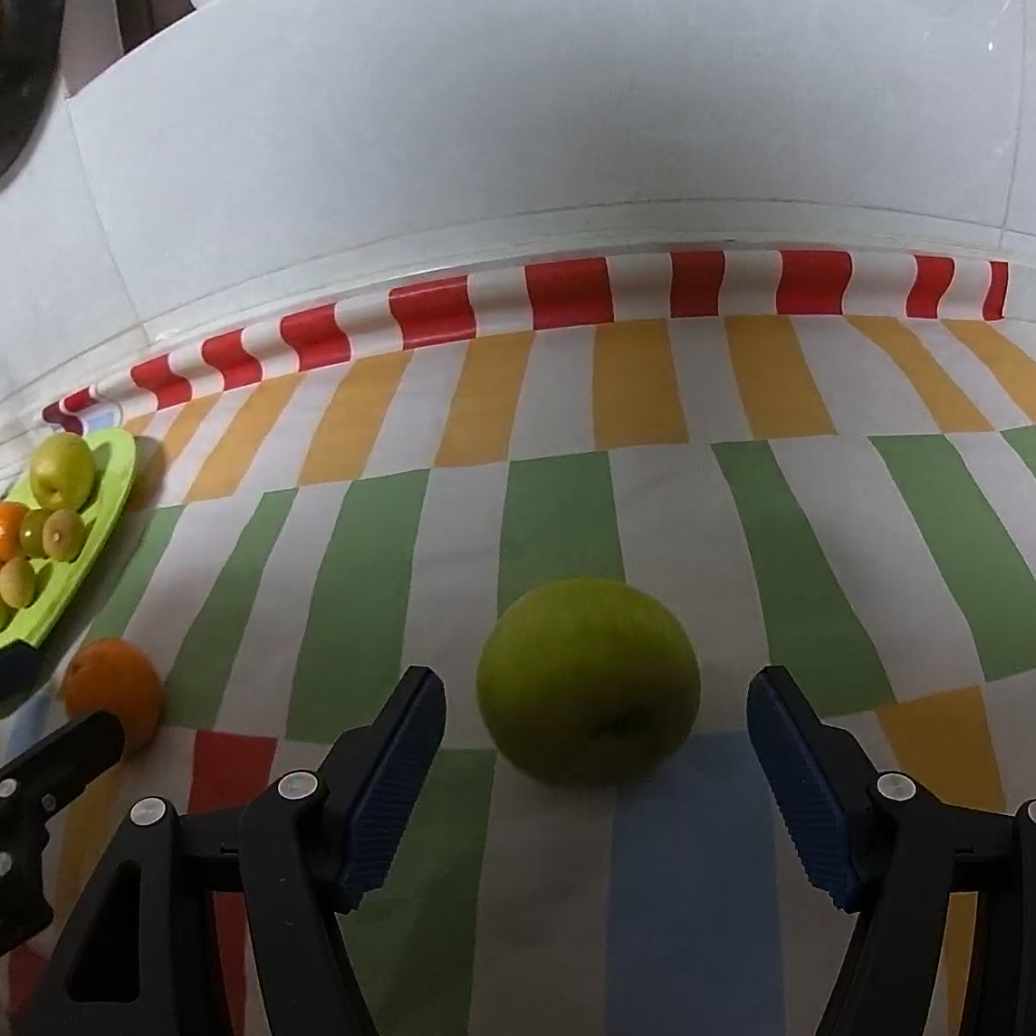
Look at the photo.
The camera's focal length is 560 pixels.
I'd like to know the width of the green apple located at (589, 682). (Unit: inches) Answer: 1.9 in
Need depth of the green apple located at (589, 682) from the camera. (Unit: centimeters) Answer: 10.4 cm
